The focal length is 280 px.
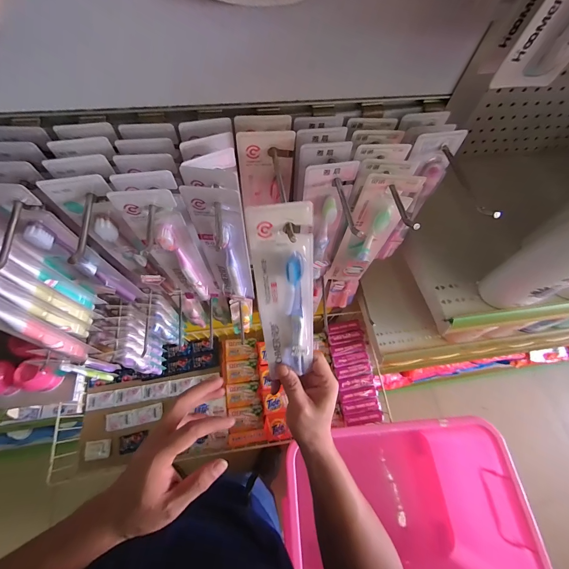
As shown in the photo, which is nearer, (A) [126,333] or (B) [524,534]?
(A) [126,333]

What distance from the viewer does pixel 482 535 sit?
0.715m

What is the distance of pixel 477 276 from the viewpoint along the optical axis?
18.40 inches

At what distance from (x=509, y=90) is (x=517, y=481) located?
0.820 m

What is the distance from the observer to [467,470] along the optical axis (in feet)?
2.511

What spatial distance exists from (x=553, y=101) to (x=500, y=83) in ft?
1.630

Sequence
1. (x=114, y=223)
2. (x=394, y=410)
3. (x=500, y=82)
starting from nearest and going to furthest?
1. (x=500, y=82)
2. (x=114, y=223)
3. (x=394, y=410)

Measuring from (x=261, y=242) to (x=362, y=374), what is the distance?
0.738 metres

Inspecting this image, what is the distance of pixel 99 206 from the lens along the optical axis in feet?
0.853

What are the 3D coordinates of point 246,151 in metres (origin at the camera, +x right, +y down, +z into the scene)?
(-0.038, -0.135, 0.280)

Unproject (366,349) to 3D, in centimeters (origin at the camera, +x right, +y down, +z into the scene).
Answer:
(26.6, 21.0, 88.7)

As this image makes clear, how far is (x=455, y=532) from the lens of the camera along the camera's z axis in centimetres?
79.7

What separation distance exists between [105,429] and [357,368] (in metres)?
0.793

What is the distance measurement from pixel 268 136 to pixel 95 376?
2.060 feet

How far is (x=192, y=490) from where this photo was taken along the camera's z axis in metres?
0.273

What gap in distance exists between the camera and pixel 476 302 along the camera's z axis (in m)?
0.439

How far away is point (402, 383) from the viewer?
1.181 metres

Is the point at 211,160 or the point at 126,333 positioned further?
the point at 126,333

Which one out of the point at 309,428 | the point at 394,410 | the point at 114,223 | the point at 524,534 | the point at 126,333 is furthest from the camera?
the point at 394,410

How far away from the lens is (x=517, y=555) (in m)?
0.621

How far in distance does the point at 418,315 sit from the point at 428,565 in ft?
2.670

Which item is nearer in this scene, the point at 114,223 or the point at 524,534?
the point at 114,223

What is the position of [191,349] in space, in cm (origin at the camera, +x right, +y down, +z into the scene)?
(-31.0, 21.6, 91.7)
